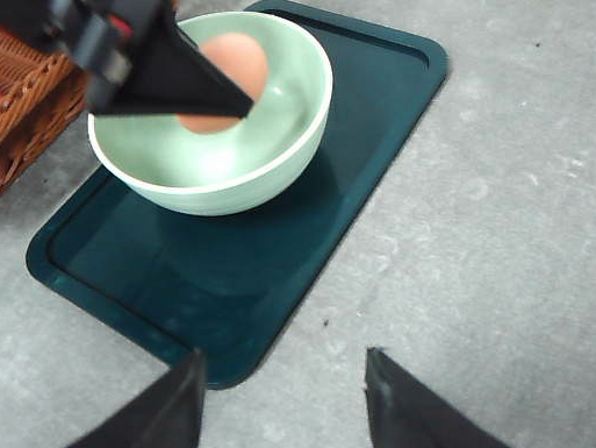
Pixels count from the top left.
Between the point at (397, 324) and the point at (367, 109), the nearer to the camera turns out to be the point at (397, 324).
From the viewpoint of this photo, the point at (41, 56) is 404 mm away.
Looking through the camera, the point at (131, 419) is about 89 mm away.
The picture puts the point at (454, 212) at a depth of 298 mm.
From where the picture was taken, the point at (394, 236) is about 294 mm away.
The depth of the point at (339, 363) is 260 mm.
